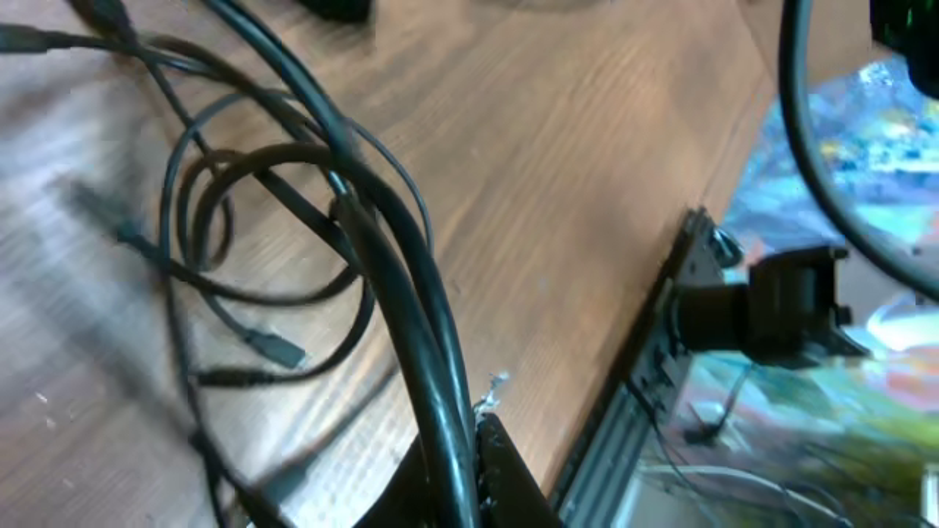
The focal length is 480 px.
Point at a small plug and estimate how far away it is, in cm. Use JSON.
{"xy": [269, 343], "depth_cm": 25.8}
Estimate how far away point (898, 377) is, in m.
1.04
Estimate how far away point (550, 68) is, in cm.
43.5
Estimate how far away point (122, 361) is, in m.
0.22
